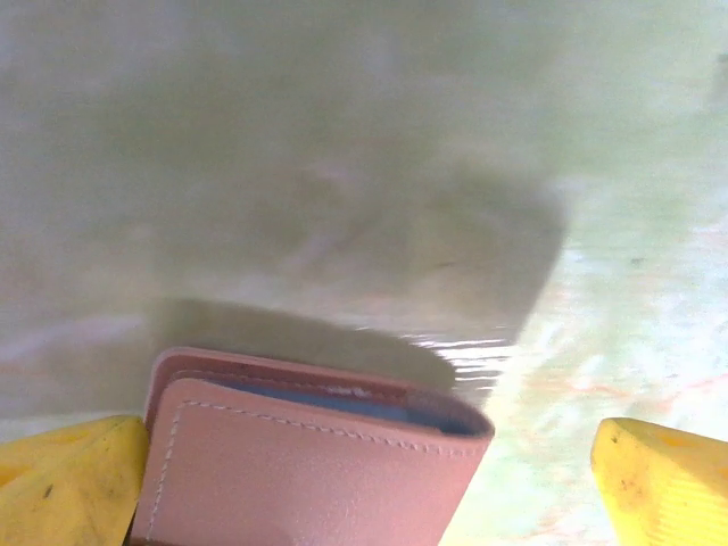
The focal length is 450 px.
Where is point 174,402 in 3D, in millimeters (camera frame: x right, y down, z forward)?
(-35, 24, 81)

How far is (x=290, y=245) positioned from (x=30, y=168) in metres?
0.049

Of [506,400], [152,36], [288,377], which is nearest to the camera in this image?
[152,36]

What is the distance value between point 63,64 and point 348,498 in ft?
0.315

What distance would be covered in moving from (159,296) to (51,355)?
2.7 cm

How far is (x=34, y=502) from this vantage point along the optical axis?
2.55 inches

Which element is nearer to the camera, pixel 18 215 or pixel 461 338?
pixel 18 215

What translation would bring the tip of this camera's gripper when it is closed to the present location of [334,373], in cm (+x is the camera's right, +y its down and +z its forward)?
(-0.8, -0.7, 0.7)

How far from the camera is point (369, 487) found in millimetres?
90

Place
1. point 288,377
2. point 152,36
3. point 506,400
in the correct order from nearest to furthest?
point 152,36 < point 288,377 < point 506,400

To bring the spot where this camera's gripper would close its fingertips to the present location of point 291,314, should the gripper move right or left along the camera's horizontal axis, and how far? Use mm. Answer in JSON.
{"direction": "left", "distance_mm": 17}

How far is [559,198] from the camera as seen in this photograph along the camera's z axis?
4.03 inches

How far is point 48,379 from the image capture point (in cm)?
9.6

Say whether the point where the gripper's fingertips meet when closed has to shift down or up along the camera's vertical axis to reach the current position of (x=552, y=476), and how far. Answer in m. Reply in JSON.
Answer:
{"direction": "down", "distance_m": 0.033}

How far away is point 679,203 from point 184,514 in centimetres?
13.3

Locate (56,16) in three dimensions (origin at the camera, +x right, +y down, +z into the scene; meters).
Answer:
(-0.051, -0.042, 0.073)

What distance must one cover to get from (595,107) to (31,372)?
0.440 feet

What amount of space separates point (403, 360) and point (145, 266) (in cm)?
6.2

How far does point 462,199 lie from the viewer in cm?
9.8

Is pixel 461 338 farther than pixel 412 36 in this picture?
Yes

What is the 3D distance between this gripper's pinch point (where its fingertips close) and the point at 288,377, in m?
0.019

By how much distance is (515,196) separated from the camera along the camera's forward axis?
100 millimetres

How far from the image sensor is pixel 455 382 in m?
0.117

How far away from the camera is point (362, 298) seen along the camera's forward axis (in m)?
0.103

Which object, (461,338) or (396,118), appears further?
(461,338)

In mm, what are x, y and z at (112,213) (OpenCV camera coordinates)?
(-49, -12, 86)

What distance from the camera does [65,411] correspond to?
0.100 m
